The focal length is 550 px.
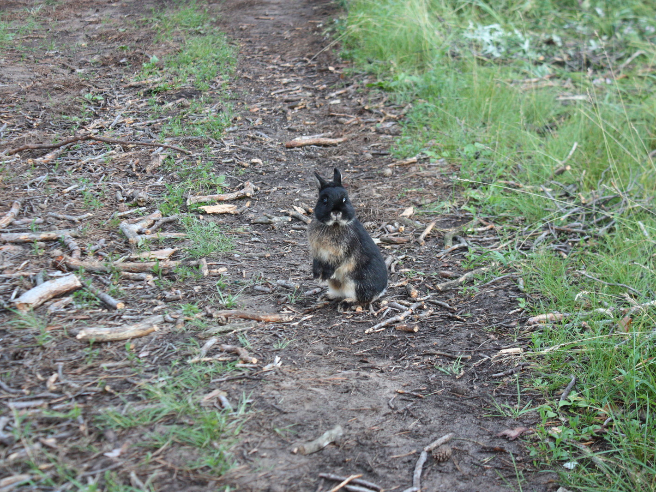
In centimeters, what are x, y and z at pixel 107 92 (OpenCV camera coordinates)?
(-292, -204, 723)

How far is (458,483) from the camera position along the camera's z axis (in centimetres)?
303

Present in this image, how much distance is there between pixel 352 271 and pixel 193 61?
214 inches

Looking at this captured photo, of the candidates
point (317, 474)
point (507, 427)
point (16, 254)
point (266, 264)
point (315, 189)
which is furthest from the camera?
point (315, 189)

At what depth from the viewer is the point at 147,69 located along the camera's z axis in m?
7.88

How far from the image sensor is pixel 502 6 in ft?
34.6

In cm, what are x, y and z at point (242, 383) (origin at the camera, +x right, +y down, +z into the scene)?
(-54, 87, 343)

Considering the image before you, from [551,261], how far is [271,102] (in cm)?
474

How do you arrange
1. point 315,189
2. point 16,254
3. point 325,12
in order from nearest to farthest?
point 16,254 < point 315,189 < point 325,12

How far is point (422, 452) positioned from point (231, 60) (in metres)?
7.30

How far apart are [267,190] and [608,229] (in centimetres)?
379

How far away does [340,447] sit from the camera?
3121 mm

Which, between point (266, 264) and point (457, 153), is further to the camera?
point (457, 153)

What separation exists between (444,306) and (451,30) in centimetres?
668

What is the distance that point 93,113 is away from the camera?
6721mm

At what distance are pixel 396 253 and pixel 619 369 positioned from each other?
2.36 meters

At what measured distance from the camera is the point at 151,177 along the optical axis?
5.80 metres

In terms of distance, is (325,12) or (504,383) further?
(325,12)

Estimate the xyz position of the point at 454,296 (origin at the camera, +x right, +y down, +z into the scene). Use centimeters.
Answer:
(113, 45, 485)

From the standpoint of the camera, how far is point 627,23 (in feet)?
36.1

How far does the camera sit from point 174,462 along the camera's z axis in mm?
2783

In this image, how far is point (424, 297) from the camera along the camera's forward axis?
4.84 metres

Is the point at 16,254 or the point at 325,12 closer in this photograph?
the point at 16,254
